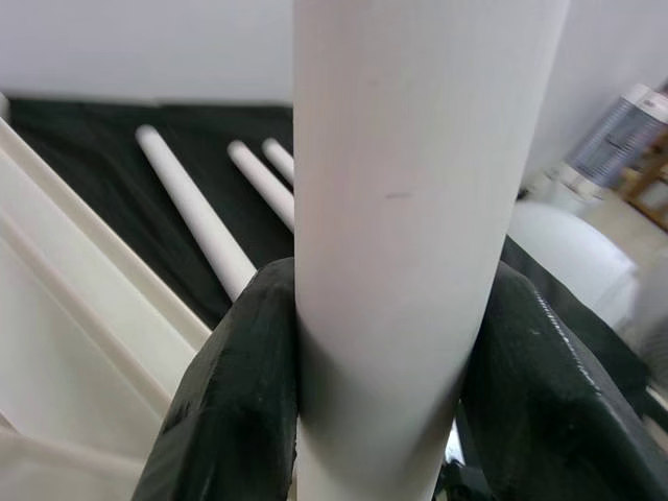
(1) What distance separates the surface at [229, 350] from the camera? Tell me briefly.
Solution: 6.1 centimetres from the camera.
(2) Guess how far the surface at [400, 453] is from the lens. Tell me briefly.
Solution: Around 7.5 centimetres.
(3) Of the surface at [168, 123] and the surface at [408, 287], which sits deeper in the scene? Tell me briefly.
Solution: The farther one is the surface at [168, 123].
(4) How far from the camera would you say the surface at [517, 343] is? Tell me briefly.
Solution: 6.2 centimetres from the camera.
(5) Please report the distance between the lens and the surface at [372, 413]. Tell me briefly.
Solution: 7.0 centimetres from the camera.
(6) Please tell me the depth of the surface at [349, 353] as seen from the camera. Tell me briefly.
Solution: 6.6 centimetres or so.
